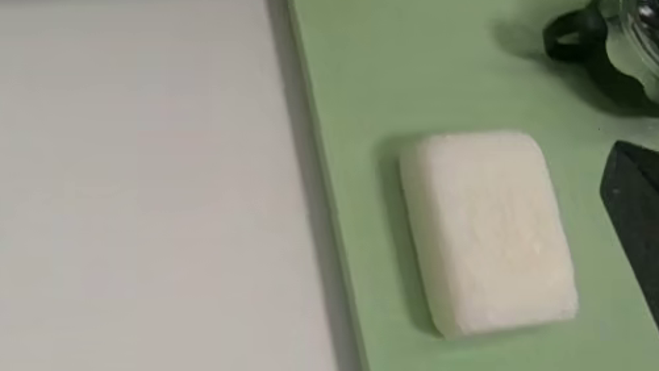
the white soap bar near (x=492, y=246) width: 0.063 metres
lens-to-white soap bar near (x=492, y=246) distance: 0.348 metres
